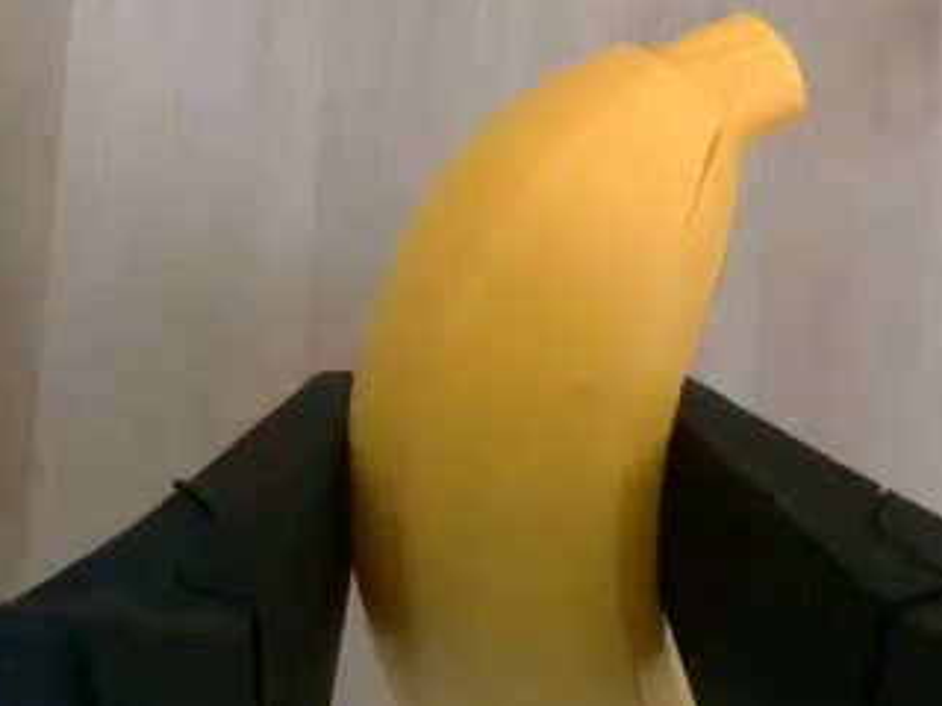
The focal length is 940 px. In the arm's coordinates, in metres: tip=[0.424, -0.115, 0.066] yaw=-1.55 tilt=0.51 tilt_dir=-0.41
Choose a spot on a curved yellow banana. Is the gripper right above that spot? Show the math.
Curved yellow banana: at (551, 342)
Where the gripper would land: (491, 399)
Gap right in the image: about -0.001 m
Gap up in the image: about 0.007 m
Image right, in the arm's axes = (cos(yaw), sin(yaw)) = (cos(-1.55), sin(-1.55)) = (0.021, -1.000)
Image up, in the arm's axes = (-sin(yaw), cos(yaw)) = (1.000, 0.021)
Move = gap right * image right + gap up * image up = -0.001 * (0.021, -1.000) + 0.007 * (1.000, 0.021) = (0.007, 0.001) m
New position = tip + move = (0.424, -0.115) + (0.007, 0.001) = (0.431, -0.114) m
Distance to move = sqrt(0.007^2 + 0.001^2) = 0.007 m
Lined up (within 0.02 m)? 0.007 < 0.02, so yes
